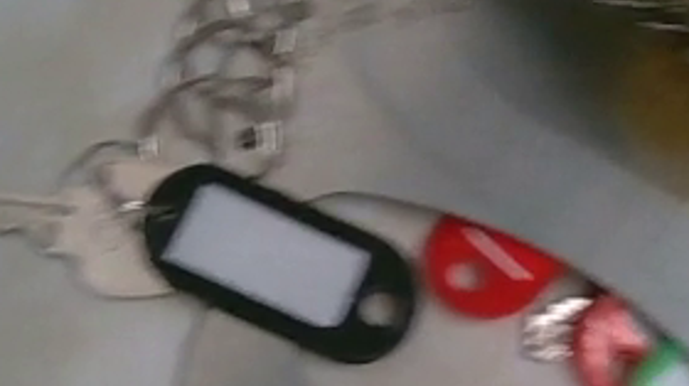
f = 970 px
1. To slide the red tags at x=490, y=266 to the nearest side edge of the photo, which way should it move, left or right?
Right
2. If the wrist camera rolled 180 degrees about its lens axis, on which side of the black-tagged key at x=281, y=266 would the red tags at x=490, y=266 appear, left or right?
Left
